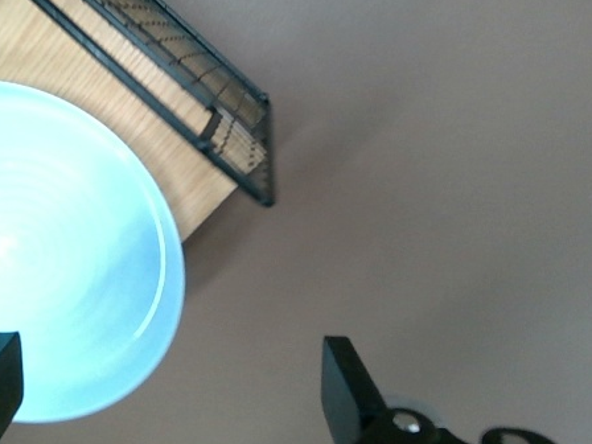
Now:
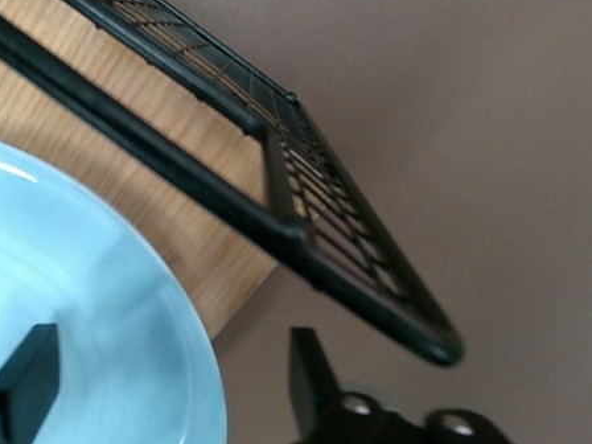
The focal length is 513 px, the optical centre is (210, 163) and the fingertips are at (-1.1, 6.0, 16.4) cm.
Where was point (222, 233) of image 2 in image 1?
[197, 170]
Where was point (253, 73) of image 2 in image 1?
[235, 75]
